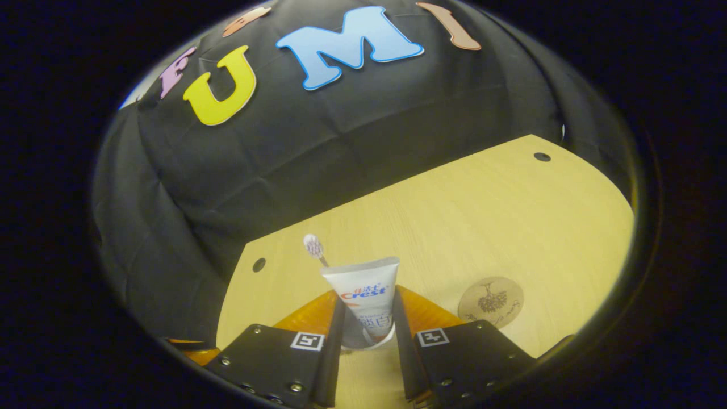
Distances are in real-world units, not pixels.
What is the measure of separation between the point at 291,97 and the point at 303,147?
0.164 meters

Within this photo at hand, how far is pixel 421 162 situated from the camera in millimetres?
495

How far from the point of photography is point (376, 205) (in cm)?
44.8

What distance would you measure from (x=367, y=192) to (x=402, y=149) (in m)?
0.177

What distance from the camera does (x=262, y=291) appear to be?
12.95 inches

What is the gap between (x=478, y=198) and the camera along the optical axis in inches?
12.47

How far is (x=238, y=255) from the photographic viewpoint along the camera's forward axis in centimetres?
63.7

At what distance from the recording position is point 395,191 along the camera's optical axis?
463 millimetres

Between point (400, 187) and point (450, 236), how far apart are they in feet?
0.756

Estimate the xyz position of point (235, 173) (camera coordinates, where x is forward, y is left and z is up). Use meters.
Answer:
(0.458, 0.403, 0.126)

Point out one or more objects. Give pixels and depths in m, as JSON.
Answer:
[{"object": "toothpaste", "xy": [363, 298], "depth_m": 0.111}]

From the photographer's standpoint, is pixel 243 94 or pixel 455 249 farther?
pixel 243 94

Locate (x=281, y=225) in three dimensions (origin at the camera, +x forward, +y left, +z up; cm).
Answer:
(58.9, 28.9, -6.5)

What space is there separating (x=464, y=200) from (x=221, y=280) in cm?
99.3

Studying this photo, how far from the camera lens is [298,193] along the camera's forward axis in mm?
527

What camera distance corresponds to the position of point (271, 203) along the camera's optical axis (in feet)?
1.760

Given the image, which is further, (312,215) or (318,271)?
(312,215)

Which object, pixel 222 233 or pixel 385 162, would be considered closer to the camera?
pixel 385 162
